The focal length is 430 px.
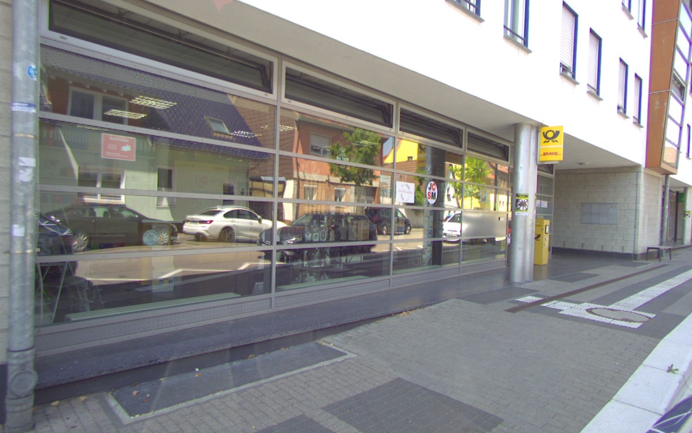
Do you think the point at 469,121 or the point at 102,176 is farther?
the point at 469,121

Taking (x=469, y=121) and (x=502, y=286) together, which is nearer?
(x=502, y=286)

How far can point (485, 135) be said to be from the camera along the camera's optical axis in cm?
977

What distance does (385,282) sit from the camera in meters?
6.91

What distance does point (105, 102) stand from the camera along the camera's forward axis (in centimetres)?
668

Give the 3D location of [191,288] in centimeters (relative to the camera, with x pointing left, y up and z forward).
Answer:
(269, -121, 730)

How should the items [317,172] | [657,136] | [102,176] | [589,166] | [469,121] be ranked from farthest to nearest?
1. [589,166]
2. [657,136]
3. [469,121]
4. [102,176]
5. [317,172]

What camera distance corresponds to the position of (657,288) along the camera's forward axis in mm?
8257

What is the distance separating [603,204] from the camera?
15.3 m

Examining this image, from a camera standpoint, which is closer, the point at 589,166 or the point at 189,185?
the point at 189,185

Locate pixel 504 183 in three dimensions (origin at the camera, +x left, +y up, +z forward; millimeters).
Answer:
(-3917, 776, 10905)

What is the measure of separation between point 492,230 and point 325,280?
4.55m

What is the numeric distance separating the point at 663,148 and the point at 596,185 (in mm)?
2116

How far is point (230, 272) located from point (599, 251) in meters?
12.9

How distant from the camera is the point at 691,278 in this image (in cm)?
1012

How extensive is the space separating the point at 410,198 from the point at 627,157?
9.67 meters

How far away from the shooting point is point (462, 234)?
8966 millimetres

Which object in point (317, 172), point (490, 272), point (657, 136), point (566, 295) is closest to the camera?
point (317, 172)

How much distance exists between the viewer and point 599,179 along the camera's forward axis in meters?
15.4

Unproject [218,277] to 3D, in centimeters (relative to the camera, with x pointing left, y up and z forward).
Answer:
(255, -118, 843)

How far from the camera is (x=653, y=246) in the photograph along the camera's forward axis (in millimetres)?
14862

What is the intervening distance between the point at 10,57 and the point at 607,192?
16.8m

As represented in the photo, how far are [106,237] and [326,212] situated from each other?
4.70 m
